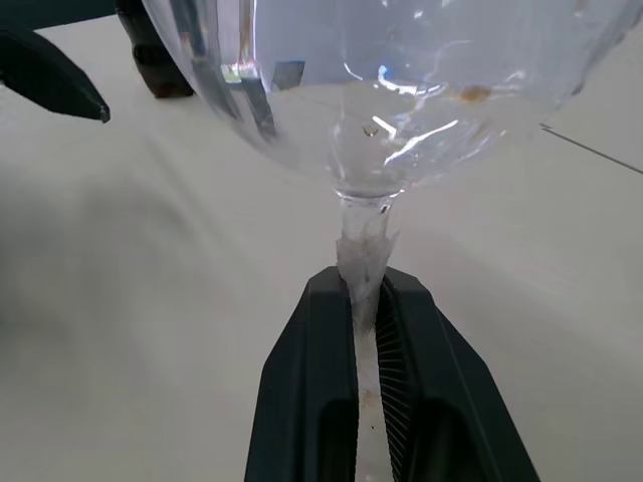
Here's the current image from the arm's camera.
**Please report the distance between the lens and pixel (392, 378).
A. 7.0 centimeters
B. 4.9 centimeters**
A

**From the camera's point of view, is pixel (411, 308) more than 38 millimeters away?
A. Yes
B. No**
A

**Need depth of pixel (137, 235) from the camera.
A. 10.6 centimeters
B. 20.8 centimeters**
B

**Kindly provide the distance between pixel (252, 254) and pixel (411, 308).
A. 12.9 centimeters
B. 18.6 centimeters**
A

